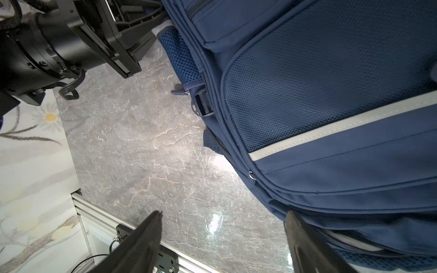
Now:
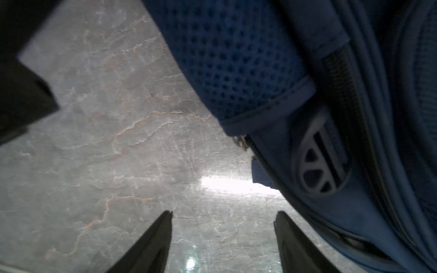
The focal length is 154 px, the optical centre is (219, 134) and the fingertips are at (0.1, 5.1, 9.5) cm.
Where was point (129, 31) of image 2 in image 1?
[164, 64]
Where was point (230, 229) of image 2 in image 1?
[230, 214]
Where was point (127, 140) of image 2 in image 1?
[162, 141]
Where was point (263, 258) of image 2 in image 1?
[253, 239]
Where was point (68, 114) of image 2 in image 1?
[125, 117]
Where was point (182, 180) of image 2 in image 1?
[198, 174]
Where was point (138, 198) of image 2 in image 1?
[169, 180]
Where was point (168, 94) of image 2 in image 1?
[190, 114]
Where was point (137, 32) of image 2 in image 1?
[169, 66]
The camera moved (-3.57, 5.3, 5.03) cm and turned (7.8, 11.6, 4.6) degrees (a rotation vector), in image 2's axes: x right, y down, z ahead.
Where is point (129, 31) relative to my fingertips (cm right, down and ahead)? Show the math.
Match in image 1: (164, 64)
Lens distortion: small
With the camera's turn undone = (164, 64) rotated by (-7.8, -11.6, -4.6) degrees = (124, 88)
Disparity in y = 88 - 31 = 57 px
Pixels from centre = 88 - 134 = -46 px
Depth = (focal length · move down - pixels from centre · move ahead) / disparity = (154 · 5.3 - (-46) · 5.03) / 57 = (816.2 - (-231.38)) / 57 = 1047.58 / 57 = 18.4 cm
Right of the camera ≈ -10.8 cm
Down from the camera ≈ -11.5 cm
From the fingertips = (right, down, depth) - fingertips = (-10.8, -11.5, 18.4) - (0.1, 5.1, 9.5) = (-10.9, -16.6, 8.9) cm
Is that point where the fingertips would close? no
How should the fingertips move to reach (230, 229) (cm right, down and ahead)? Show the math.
Match in image 1: (230, 214)
Lens distortion: small
With the camera's turn undone = (230, 214) rotated by (-7.8, -11.6, -4.6) degrees = (206, 243)
Disparity in x = 206 - 230 = -24 px
Pixels from centre = 206 - 219 = -13 px
Depth = (focal length · move right - pixels from centre · move ahead) / disparity = (154 · (-3.57) - (-13) · 5.03) / (-24) = (-549.78 - (-65.39)) / (-24) = -484.39 / (-24) = 20.2 cm
Right of the camera ≈ 1.5 cm
Down from the camera ≈ 11.7 cm
From the fingertips = (right, down, depth) - fingertips = (1.5, 11.7, 20.2) - (0.1, 5.1, 9.5) = (1.4, 6.6, 10.7) cm
Is that point where the fingertips would close? no
